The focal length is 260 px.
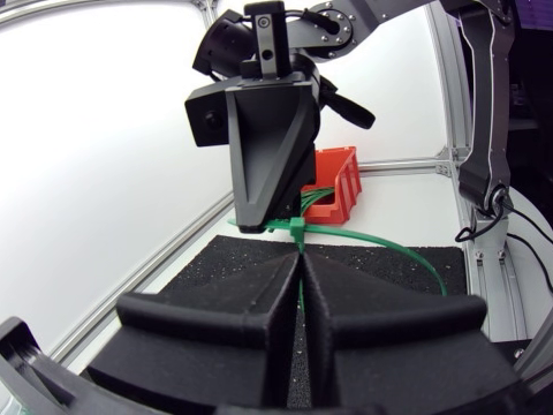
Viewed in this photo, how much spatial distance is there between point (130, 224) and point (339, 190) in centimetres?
53.1

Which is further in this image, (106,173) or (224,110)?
(106,173)

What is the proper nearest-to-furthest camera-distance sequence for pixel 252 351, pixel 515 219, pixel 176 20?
pixel 252 351
pixel 515 219
pixel 176 20

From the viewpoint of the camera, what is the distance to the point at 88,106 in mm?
484

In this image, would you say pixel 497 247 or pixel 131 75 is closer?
pixel 497 247

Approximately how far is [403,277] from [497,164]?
9.07 inches

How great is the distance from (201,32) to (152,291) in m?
0.848

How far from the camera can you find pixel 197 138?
0.645 ft

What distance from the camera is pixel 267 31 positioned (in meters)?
0.118

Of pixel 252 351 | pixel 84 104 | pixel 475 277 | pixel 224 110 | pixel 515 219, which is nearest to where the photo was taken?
pixel 252 351

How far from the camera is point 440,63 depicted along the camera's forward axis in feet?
1.634

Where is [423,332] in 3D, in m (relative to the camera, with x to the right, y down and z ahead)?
(0.024, 0.022, 0.036)

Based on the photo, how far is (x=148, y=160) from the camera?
0.654 m

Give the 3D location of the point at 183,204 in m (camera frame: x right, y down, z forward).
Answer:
(-0.284, -0.006, 0.765)

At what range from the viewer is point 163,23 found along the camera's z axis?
0.625 meters

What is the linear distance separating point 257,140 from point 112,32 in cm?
72.1

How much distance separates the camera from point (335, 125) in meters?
0.782

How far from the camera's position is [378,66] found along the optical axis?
0.618 metres

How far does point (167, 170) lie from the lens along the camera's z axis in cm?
71.2

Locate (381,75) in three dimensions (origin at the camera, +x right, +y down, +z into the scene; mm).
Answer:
(294, -372, 628)

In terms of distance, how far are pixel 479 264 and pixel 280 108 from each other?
1.247ft

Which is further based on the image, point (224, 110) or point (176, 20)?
point (176, 20)
